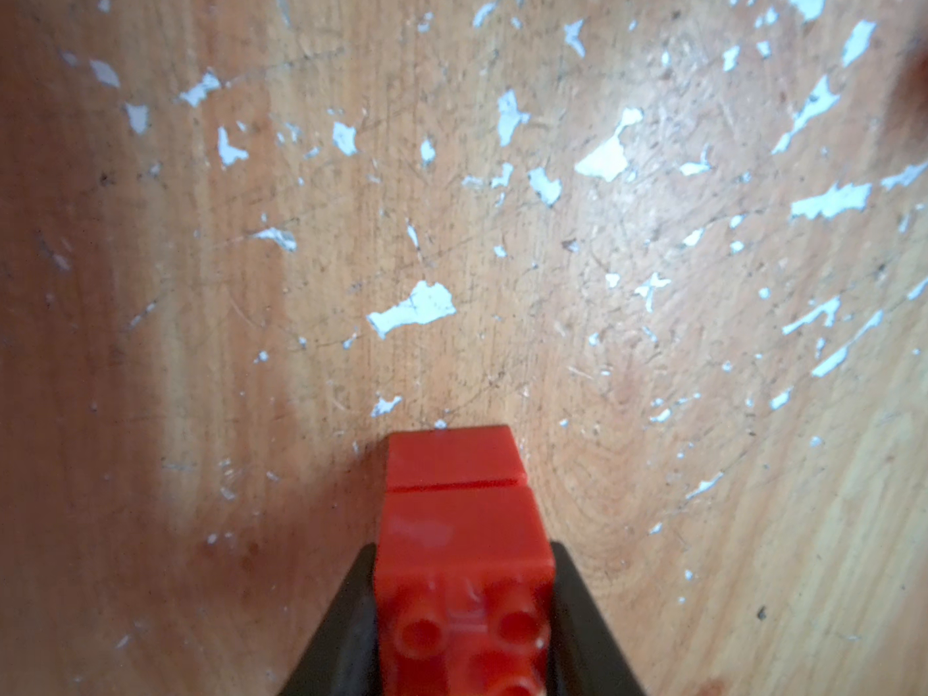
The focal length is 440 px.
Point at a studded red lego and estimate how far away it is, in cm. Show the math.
Location: (463, 573)
Edges: (374, 581), (554, 567)
Apparent size = √((554 − 374)² + (581 − 567)²) = 181 px
Real size ≈ 3.0 cm
Depth = focal length × real size / apparent size = 440 × 3.0 / 181 = 7.3 cm
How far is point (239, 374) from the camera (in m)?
0.10
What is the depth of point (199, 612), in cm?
12.0
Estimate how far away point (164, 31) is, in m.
0.08
